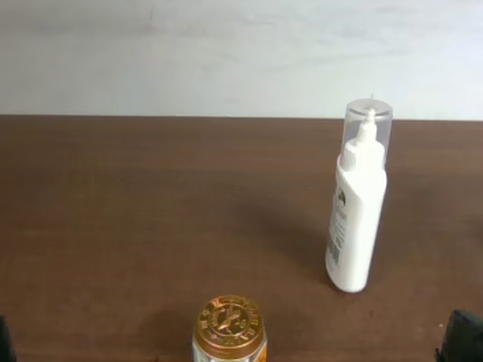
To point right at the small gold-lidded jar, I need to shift 0.3 cm left and 11.8 cm down.
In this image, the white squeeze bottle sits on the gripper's right.
